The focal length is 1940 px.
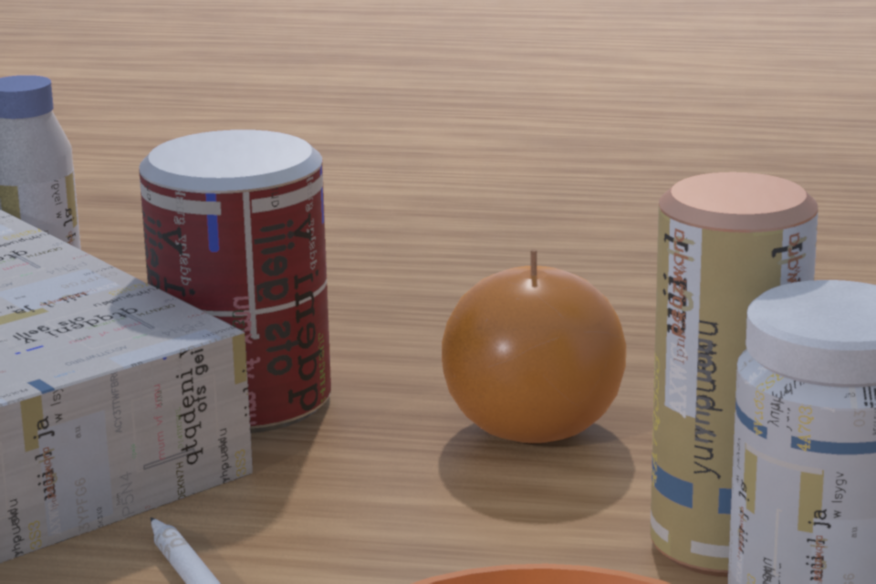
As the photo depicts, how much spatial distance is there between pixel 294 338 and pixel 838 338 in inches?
10.56

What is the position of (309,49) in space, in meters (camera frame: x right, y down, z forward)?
(-0.092, -0.175, 1.401)

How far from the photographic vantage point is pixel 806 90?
1275 millimetres

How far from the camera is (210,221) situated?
75.9 centimetres

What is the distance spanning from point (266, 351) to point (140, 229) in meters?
0.277

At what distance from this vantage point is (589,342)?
0.751m

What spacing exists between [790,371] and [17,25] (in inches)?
40.13

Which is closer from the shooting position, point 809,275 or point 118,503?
point 809,275

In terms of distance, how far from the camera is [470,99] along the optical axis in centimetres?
127.0

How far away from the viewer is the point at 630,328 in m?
0.896

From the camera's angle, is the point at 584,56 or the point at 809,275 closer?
the point at 809,275

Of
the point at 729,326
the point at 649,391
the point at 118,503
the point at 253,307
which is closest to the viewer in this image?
the point at 729,326

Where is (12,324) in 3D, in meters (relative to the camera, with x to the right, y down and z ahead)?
(-0.164, 0.012, 0.749)

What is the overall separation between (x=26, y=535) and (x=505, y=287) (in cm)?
20.6

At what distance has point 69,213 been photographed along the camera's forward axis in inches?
36.41

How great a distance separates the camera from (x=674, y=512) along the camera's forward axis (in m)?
0.677

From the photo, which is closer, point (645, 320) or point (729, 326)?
point (729, 326)

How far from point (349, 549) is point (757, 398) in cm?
17.6

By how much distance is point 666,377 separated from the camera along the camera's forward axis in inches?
26.15

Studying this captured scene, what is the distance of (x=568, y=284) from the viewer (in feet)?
2.507

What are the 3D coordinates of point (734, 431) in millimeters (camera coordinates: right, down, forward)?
(100, 47, 655)

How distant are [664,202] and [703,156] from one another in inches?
19.68

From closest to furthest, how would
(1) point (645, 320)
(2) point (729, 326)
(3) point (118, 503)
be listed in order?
(2) point (729, 326) < (3) point (118, 503) < (1) point (645, 320)
